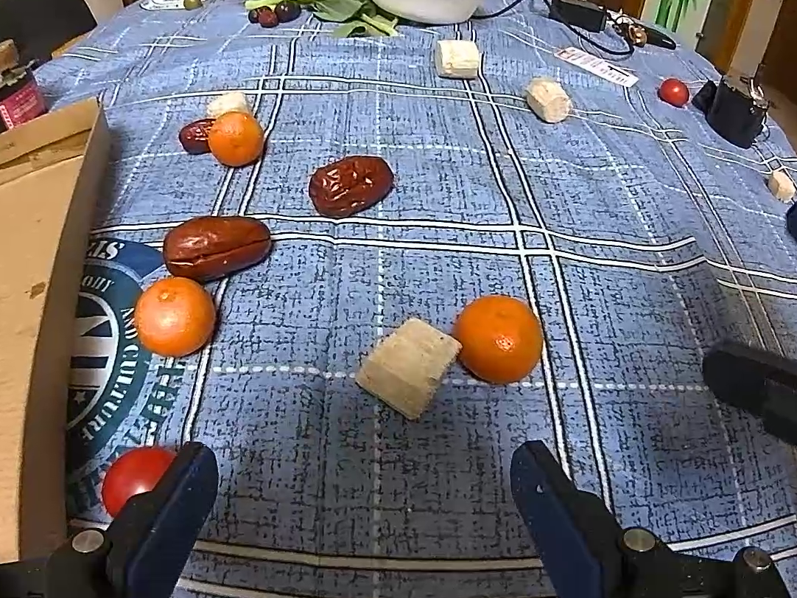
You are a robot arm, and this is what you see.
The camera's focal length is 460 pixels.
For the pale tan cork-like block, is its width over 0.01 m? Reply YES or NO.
YES.
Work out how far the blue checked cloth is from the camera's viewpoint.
Approximately 0.199 m.
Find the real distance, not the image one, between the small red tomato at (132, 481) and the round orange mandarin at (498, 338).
Approximately 0.132 m.
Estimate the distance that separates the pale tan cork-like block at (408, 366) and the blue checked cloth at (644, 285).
Approximately 0.144 m.
